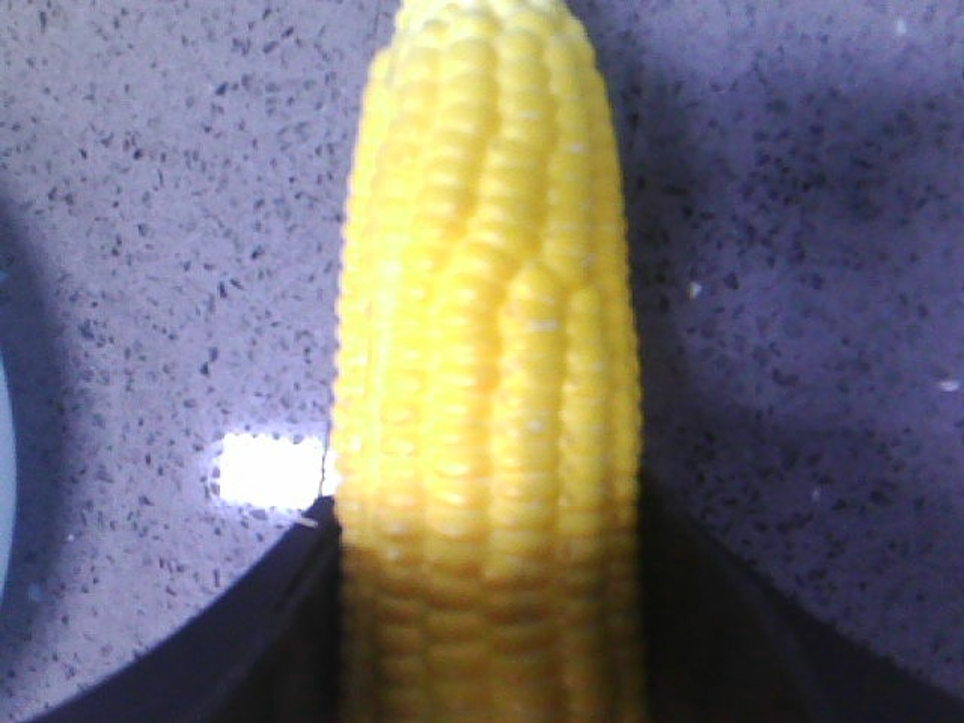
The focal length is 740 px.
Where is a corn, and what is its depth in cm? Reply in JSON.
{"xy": [487, 425], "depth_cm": 9.4}
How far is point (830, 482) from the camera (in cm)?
13.2
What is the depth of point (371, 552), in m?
0.096
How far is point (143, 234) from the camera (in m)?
0.157
